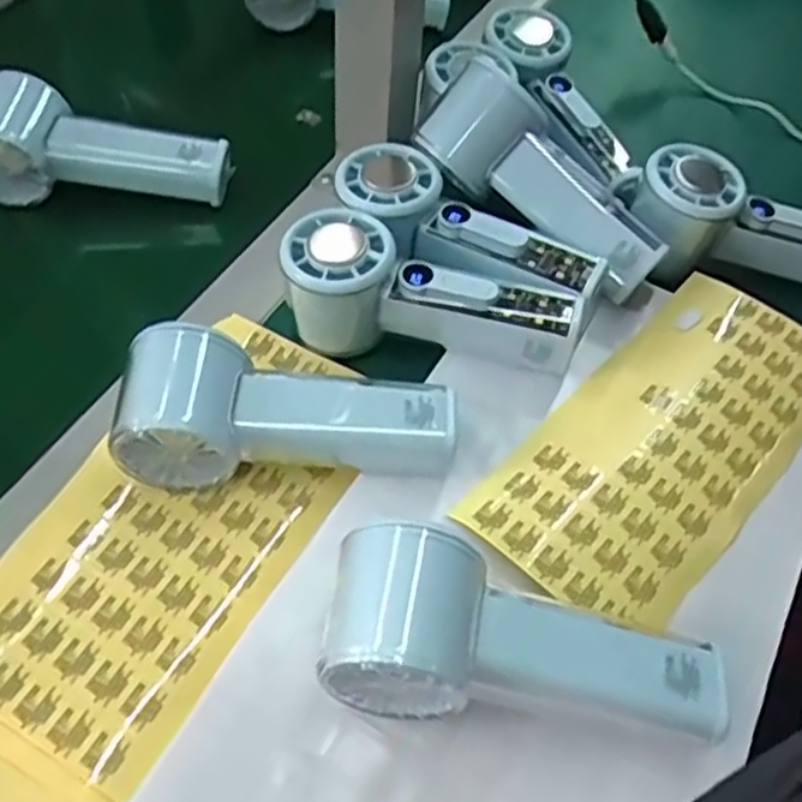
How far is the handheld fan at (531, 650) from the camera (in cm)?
30.9
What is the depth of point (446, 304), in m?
0.397
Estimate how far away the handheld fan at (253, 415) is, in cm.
37.5
